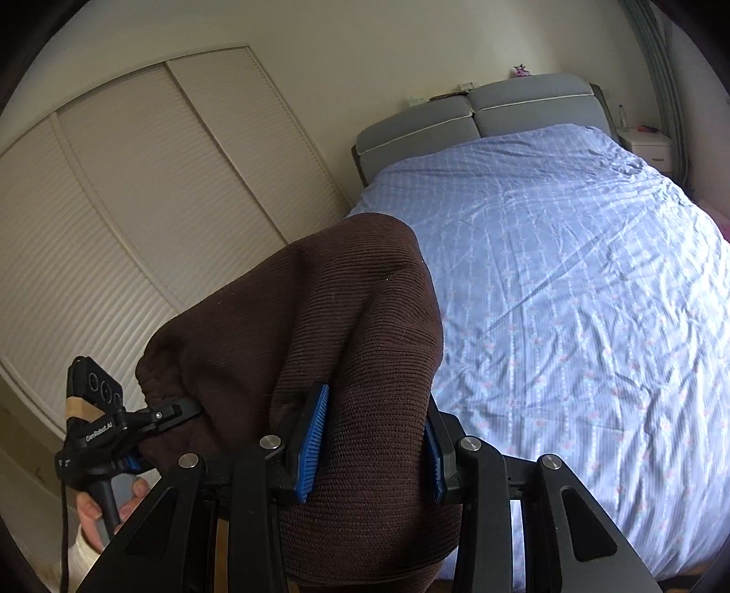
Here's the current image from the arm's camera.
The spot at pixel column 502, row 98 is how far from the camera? 122 cm.
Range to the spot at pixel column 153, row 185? 112 cm.
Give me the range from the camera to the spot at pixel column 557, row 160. 91 cm.
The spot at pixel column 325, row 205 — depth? 234 cm.
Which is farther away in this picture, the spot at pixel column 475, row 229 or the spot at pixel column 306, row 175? The spot at pixel column 306, row 175.
